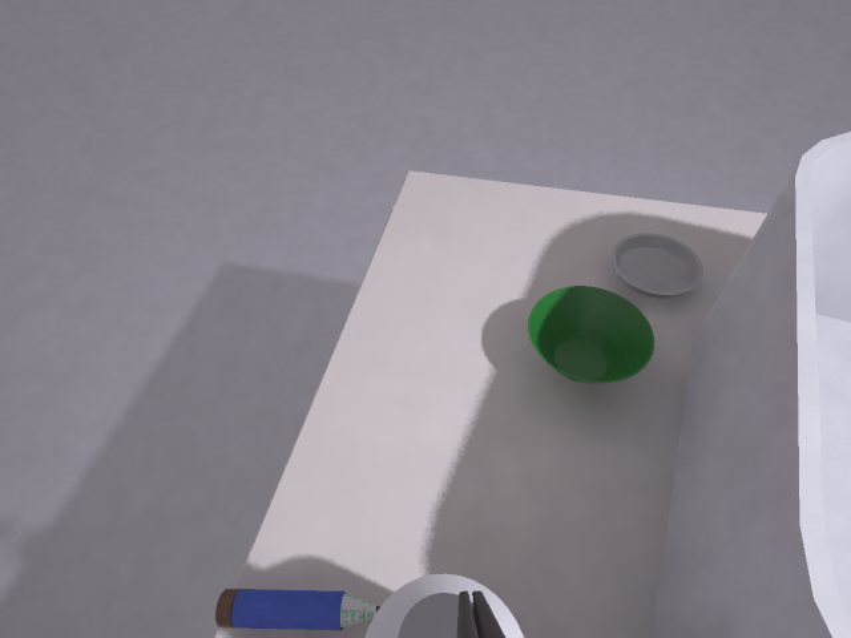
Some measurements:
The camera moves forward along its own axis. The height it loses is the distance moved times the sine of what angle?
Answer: Approximately 50°
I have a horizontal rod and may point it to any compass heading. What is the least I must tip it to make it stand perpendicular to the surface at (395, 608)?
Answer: Approximately 35°
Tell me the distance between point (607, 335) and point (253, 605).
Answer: Approximately 28.0 centimetres
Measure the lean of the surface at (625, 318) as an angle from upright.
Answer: Approximately 33°
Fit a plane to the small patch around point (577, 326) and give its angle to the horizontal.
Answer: Approximately 56°
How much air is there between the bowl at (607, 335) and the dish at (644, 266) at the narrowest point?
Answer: Approximately 5.1 centimetres
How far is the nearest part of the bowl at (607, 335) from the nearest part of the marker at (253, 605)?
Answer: Approximately 16.8 centimetres
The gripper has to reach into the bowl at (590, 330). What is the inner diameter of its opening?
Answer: Approximately 8.0 centimetres
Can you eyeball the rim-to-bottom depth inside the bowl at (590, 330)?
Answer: Approximately 3.3 centimetres
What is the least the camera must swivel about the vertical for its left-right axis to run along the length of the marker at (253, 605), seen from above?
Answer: Approximately 1°
